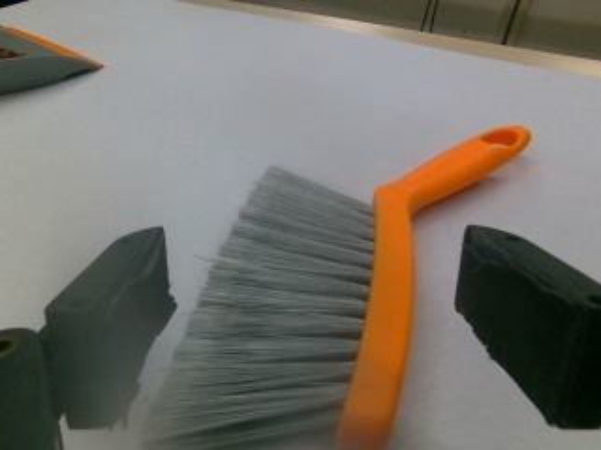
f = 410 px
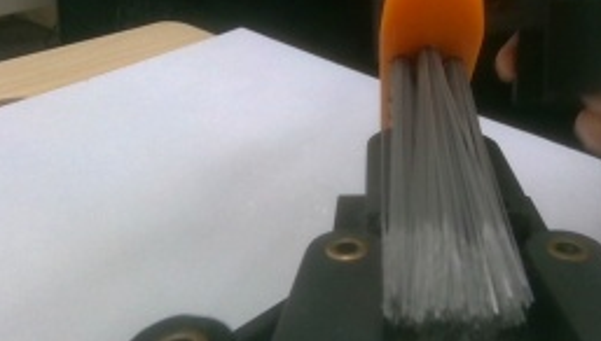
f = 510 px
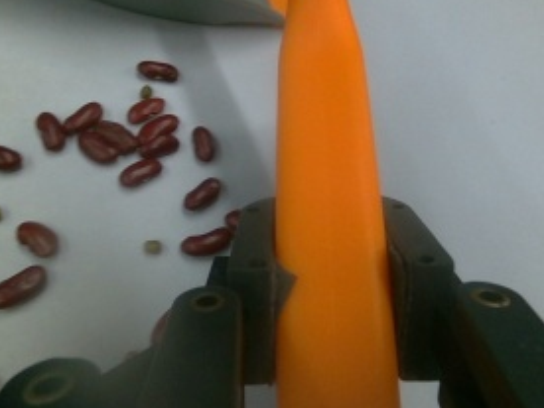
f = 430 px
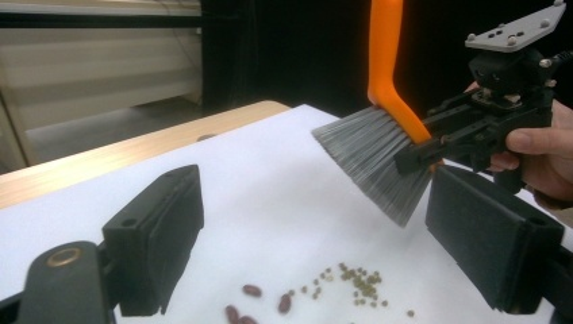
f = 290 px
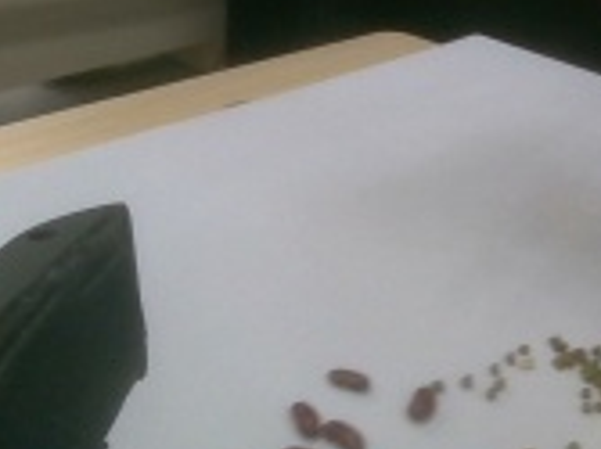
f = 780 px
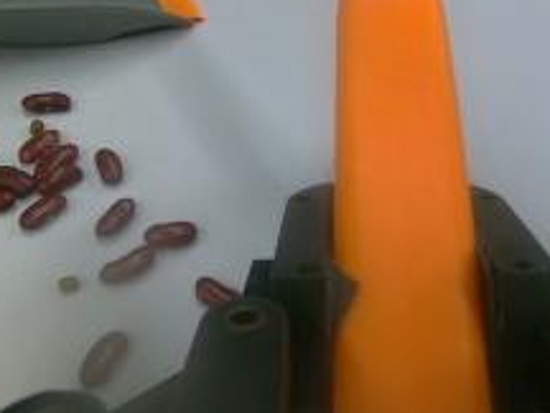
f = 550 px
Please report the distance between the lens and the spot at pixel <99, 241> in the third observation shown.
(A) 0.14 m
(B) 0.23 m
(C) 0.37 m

A

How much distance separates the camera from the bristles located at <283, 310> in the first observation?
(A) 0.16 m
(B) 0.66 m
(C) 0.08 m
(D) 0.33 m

A

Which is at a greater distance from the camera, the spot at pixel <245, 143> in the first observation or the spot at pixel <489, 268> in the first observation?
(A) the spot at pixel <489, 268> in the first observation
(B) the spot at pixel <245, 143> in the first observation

B

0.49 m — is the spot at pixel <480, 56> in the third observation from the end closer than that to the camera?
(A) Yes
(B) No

A

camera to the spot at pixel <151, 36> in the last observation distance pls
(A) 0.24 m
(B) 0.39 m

A

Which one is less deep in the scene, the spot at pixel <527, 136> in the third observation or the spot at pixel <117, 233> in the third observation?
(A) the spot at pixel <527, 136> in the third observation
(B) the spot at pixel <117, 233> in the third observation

B

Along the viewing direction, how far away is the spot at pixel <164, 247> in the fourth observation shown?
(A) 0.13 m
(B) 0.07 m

B

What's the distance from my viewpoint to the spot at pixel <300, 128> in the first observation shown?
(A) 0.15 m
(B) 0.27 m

B

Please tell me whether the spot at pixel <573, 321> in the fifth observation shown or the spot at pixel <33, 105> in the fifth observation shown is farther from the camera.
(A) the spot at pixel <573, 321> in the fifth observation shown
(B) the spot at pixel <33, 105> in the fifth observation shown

B

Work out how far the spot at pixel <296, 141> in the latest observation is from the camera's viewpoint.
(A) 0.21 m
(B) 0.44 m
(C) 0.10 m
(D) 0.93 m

A

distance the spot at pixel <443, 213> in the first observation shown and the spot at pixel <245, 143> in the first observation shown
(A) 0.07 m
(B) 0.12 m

B

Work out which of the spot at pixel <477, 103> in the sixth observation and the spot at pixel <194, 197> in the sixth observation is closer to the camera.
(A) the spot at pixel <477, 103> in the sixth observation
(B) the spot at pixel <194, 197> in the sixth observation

B

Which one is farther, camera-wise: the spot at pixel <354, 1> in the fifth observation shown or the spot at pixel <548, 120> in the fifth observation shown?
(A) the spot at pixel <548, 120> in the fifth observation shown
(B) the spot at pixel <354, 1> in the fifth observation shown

B

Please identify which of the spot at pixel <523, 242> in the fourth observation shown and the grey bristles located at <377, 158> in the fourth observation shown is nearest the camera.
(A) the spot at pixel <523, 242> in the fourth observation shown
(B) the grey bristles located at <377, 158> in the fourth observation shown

A

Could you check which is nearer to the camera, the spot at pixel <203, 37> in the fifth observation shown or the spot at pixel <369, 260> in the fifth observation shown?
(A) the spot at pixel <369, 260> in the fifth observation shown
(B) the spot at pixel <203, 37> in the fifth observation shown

A

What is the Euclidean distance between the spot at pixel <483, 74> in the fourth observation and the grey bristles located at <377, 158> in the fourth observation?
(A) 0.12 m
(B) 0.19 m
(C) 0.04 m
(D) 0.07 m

A

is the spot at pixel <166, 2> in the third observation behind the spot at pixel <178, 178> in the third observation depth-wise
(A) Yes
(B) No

A

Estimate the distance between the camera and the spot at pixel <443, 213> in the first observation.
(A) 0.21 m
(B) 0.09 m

A

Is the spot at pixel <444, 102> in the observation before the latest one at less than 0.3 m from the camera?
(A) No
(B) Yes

A

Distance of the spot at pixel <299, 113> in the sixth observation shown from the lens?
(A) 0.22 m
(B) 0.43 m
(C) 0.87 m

A

